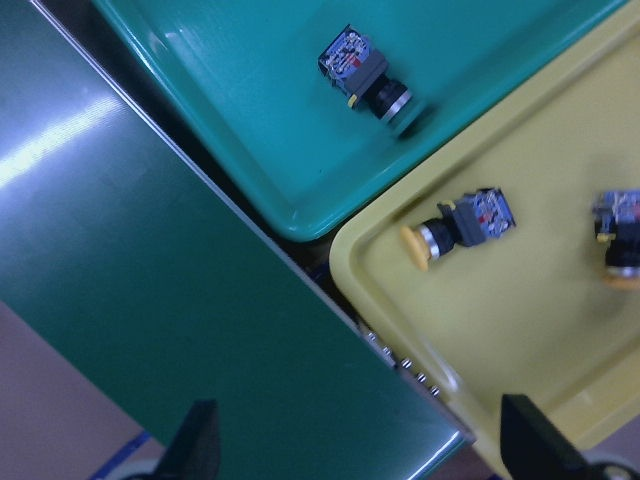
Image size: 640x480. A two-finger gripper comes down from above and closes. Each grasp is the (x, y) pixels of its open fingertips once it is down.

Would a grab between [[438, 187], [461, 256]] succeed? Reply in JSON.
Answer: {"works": true}

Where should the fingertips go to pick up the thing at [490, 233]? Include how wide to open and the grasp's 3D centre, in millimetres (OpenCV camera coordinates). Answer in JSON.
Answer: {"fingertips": [[436, 187], [463, 257]], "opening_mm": 58, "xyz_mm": [98, -13, 354]}

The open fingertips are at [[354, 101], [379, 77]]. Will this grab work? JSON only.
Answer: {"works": false, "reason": "too_narrow"}

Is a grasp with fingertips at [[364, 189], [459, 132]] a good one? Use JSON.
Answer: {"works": false, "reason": "misses"}

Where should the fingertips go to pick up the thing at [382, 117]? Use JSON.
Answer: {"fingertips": [[337, 118], [396, 60]]}

